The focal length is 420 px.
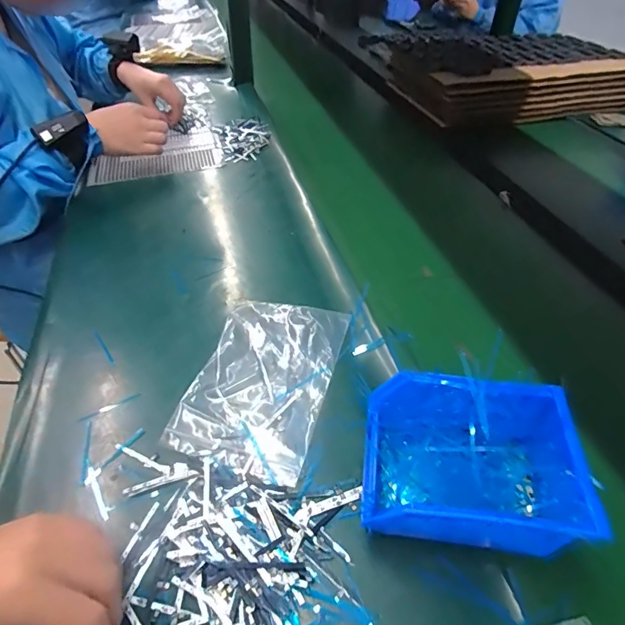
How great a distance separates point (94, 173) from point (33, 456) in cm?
50.9

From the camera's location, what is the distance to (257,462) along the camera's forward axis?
349 millimetres

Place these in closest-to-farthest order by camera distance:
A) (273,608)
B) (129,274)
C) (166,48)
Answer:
1. (273,608)
2. (129,274)
3. (166,48)

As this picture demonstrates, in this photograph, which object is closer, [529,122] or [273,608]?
[273,608]

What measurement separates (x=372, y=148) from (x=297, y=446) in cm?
100.4

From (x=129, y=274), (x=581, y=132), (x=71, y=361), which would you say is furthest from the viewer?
(x=581, y=132)

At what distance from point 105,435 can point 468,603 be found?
314 mm

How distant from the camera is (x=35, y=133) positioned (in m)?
0.58

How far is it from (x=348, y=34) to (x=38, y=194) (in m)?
1.25

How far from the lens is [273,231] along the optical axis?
0.60 m

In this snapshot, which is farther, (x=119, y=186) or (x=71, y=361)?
(x=119, y=186)

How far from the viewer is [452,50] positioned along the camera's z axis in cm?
101.4

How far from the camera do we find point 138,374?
427 millimetres

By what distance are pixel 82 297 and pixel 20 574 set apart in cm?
36.0

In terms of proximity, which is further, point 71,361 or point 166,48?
point 166,48

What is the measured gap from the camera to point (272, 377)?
1.332 ft

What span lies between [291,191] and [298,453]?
42.2cm

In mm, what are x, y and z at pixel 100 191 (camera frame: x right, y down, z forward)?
(-346, -199, 691)

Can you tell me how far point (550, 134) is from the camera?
89.9 centimetres

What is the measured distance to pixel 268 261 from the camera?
22.88 inches

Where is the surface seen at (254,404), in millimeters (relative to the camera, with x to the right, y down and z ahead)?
(-54, 85, 391)

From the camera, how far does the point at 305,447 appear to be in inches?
14.00

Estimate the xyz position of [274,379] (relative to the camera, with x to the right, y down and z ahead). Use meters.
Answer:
(-0.037, 0.064, 0.405)
